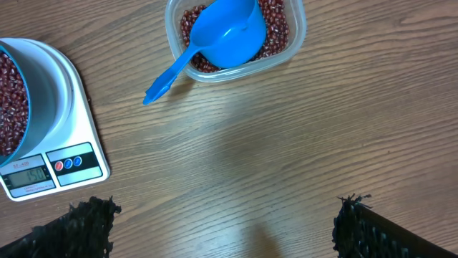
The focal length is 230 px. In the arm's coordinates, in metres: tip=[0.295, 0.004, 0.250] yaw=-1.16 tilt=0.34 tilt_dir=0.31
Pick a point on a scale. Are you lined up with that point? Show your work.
Scale: at (58, 161)
Going straight down, the gripper lands at: (221, 134)
Error right in the image: about -0.238 m
Error up in the image: about -0.037 m
Image right, in the arm's axes = (cos(yaw), sin(yaw)) = (cos(-1.16), sin(-1.16)) = (0.399, -0.917)
Image up, in the arm's axes = (-sin(yaw), cos(yaw)) = (0.917, 0.399)
Move = error right * image right + error up * image up = -0.238 * (0.399, -0.917) + (-0.037) * (0.917, 0.399) = (-0.129, 0.203) m
Target = tip + move = (0.295, 0.004) + (-0.129, 0.203) = (0.166, 0.207) m
Length of the move = sqrt((-0.129)^2 + 0.203^2) = 0.241 m
Lined up (within 0.02 m)? 0.241 >= 0.02, so no
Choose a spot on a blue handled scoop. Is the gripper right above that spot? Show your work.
Blue handled scoop: at (225, 36)
Going straight down, the gripper lands at: (221, 134)
Error right in the image: about 0.003 m
Error up in the image: about 0.117 m
Image right, in the arm's axes = (cos(yaw), sin(yaw)) = (cos(-1.16), sin(-1.16)) = (0.399, -0.917)
Image up, in the arm's axes = (-sin(yaw), cos(yaw)) = (0.917, 0.399)
Move = error right * image right + error up * image up = 0.003 * (0.399, -0.917) + 0.117 * (0.917, 0.399) = (0.108, 0.044) m
Target = tip + move = (0.295, 0.004) + (0.108, 0.044) = (0.403, 0.048) m
Length of the move = sqrt(0.108^2 + 0.044^2) = 0.117 m
Lined up (within 0.02 m)? 0.117 >= 0.02, so no
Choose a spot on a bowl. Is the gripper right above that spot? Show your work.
Bowl: at (14, 93)
Going straight down, the gripper lands at: (221, 134)
Error right in the image: about -0.257 m
Error up in the image: about 0.059 m
Image right, in the arm's axes = (cos(yaw), sin(yaw)) = (cos(-1.16), sin(-1.16)) = (0.399, -0.917)
Image up, in the arm's axes = (-sin(yaw), cos(yaw)) = (0.917, 0.399)
Move = error right * image right + error up * image up = -0.257 * (0.399, -0.917) + 0.059 * (0.917, 0.399) = (-0.048, 0.259) m
Target = tip + move = (0.295, 0.004) + (-0.048, 0.259) = (0.247, 0.263) m
Length of the move = sqrt((-0.048)^2 + 0.259^2) = 0.263 m
Lined up (within 0.02 m)? 0.263 >= 0.02, so no
